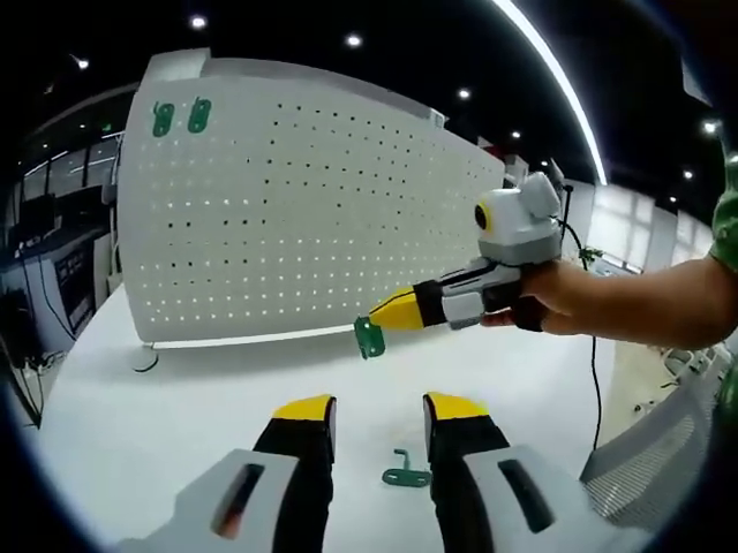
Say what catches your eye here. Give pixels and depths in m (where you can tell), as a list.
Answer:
- loose green hook (406,474): 0.160 m
- white table (150,426)
- pegboard (288,207): 0.293 m

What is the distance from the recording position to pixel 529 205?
157mm

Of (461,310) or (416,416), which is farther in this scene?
(416,416)

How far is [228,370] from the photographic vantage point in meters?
0.26

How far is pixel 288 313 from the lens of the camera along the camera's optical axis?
0.35 metres

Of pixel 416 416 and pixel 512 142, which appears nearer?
pixel 416 416

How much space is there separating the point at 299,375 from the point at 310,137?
1.011 ft

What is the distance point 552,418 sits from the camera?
0.759 feet

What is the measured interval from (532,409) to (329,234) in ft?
1.26

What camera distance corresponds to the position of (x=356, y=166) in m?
0.32

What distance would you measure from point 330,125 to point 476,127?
4443mm

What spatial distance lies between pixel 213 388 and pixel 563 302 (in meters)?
0.38

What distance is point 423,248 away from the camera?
43.4 cm

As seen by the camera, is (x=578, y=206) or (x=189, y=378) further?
(x=578, y=206)

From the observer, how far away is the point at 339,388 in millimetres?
279

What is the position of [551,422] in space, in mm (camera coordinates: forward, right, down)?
(226, 241, 191)

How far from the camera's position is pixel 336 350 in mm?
352

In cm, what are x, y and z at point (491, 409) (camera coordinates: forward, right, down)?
(26.1, 15.2, 16.7)
